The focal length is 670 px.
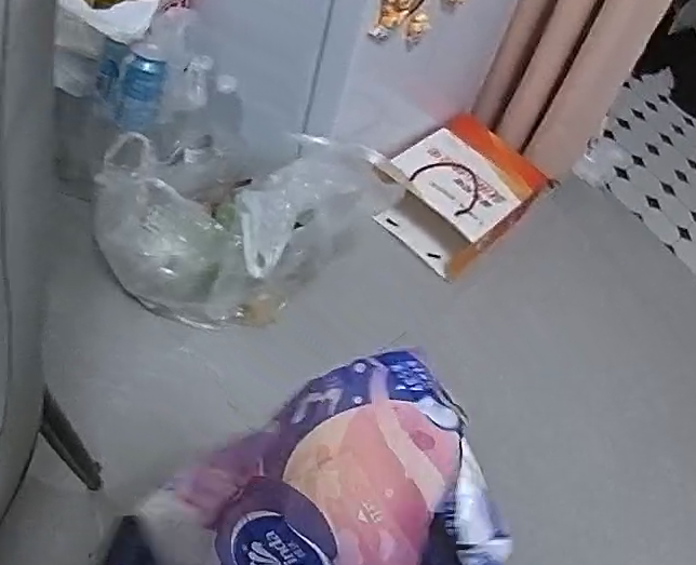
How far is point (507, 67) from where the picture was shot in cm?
117.0

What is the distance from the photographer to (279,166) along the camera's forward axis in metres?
0.891

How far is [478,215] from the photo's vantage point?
1.072 meters

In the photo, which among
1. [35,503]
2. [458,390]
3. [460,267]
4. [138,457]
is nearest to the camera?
[35,503]

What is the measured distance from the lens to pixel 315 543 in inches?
4.05

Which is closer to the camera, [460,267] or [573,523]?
[573,523]

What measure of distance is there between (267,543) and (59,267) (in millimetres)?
958

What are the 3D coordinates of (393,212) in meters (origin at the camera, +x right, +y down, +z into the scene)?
(0.078, -0.120, 1.126)

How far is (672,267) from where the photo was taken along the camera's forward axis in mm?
1312

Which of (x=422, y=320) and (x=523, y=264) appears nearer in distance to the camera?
(x=422, y=320)

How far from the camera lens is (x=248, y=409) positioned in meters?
0.900

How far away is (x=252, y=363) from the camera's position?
0.944 m

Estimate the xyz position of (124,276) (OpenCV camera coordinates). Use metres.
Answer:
(-0.310, -0.013, 0.893)

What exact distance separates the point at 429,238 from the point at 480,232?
0.100m

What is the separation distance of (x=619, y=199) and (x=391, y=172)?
61.5 centimetres

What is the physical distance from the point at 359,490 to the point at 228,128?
947 mm

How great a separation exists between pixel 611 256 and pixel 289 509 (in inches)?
50.88

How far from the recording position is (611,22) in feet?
3.217

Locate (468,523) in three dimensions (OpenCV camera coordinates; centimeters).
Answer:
(2.4, 4.5, 11.9)

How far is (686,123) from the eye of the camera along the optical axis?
67.59 inches

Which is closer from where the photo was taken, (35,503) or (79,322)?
(35,503)

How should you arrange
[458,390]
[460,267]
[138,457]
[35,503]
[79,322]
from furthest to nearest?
1. [460,267]
2. [458,390]
3. [79,322]
4. [138,457]
5. [35,503]

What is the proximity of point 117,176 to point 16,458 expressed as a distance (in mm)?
482
